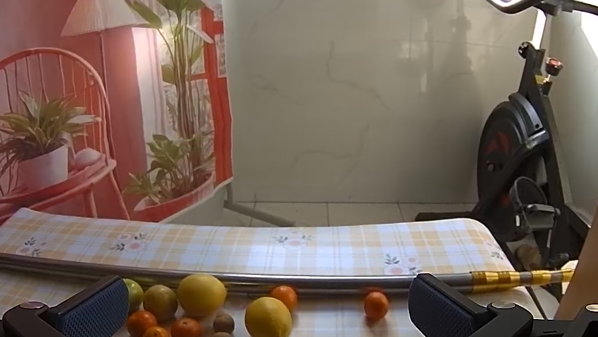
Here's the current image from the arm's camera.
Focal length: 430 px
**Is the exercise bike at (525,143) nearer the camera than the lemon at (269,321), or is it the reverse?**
the lemon

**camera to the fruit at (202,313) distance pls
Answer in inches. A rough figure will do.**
21 inches

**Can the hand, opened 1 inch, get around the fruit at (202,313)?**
no

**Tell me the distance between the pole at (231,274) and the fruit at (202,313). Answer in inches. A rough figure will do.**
3 inches

